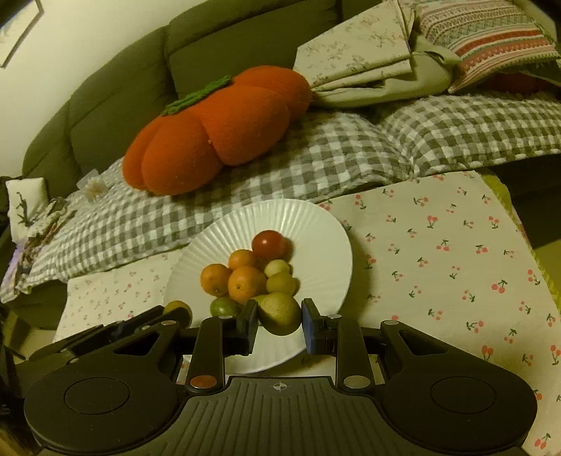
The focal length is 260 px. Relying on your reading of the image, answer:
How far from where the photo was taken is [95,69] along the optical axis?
76.1 cm

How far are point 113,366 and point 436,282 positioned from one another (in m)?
0.254

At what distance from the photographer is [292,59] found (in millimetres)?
610

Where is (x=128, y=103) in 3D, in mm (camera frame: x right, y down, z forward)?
(-545, -496, 723)

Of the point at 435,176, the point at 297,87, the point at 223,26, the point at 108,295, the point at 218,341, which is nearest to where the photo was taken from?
the point at 218,341

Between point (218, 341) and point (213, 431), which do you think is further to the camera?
point (218, 341)

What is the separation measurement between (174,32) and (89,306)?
0.883m

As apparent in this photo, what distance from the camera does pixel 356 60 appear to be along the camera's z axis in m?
0.378

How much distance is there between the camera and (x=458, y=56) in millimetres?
280

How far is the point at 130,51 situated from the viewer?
661mm

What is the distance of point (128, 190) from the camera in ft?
1.568

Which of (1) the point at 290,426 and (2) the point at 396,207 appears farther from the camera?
(2) the point at 396,207

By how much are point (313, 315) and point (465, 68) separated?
0.481 metres

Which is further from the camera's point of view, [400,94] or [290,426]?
[400,94]

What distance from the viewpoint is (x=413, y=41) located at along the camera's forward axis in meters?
0.343

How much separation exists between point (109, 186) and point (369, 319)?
752mm

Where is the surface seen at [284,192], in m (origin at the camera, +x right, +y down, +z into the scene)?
(0.004, -0.067, 0.344)

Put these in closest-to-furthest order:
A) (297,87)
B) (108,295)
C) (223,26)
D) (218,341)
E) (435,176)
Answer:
(218,341) < (435,176) < (297,87) < (108,295) < (223,26)

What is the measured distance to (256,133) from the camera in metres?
0.324

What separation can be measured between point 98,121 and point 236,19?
645 millimetres

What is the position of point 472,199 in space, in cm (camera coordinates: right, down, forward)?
(22.3, -5.0, 24.3)

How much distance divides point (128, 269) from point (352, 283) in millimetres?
377

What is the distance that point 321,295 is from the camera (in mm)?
229
